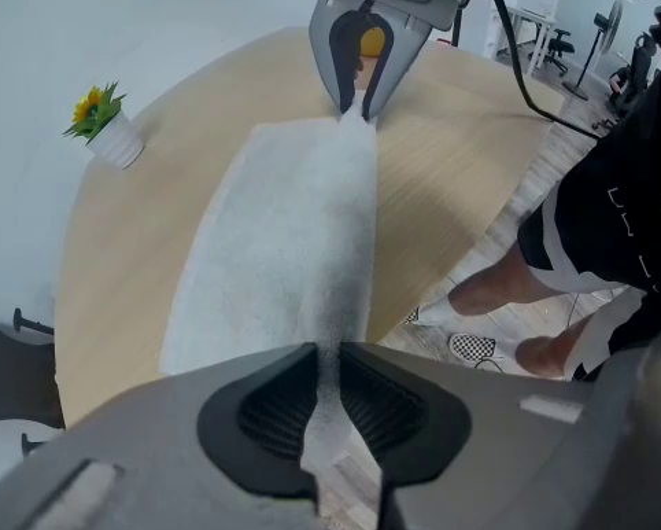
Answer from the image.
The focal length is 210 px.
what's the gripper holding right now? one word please cloth
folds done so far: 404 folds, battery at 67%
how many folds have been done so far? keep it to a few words 404 folds
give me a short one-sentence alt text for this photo two grippers hold opposite ends of a white cloth over a light wooden table while someone in shorts stands nearby.
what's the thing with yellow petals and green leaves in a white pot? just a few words a small potted sunflower
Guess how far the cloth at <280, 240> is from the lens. ~160mm
